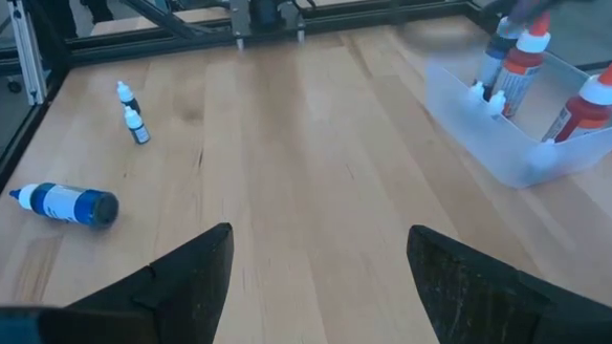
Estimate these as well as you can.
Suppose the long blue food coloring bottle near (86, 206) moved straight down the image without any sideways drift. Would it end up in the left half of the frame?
Yes
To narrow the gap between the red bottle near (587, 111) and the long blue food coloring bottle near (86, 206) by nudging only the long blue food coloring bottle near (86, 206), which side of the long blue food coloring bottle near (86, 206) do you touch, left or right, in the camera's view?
Left
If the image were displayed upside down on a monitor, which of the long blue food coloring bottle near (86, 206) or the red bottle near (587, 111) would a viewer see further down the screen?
The red bottle
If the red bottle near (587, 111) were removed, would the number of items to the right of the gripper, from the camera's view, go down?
Yes
